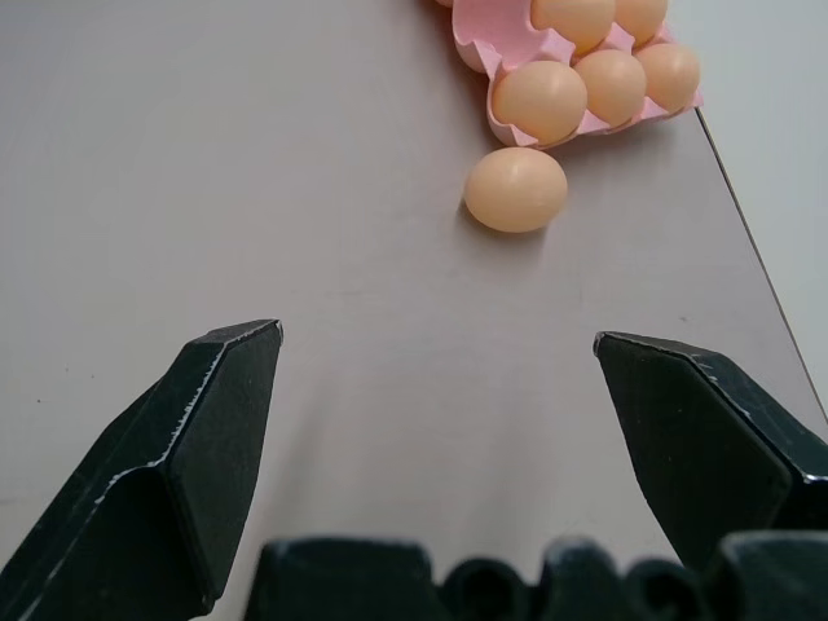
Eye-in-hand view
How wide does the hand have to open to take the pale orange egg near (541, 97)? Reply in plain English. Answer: 40 millimetres, roughly.
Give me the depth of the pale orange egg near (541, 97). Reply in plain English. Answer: Maybe 224 millimetres.
